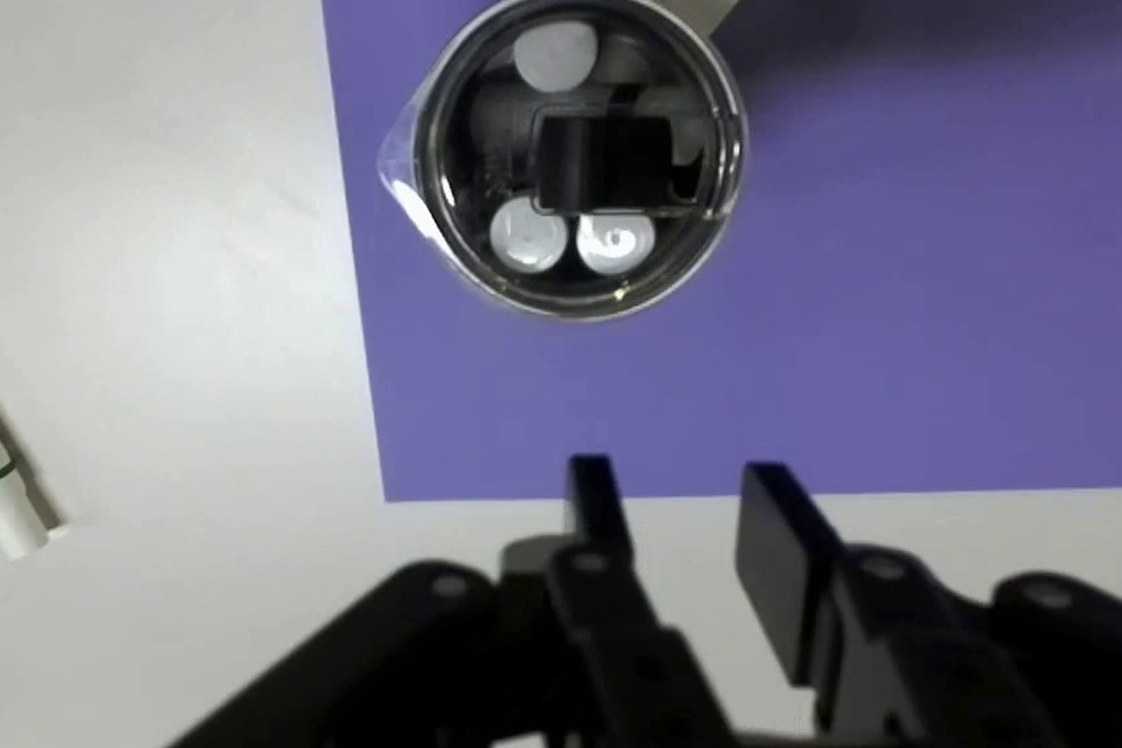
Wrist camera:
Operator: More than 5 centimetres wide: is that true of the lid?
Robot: yep
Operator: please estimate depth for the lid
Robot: approx. 24.8 centimetres
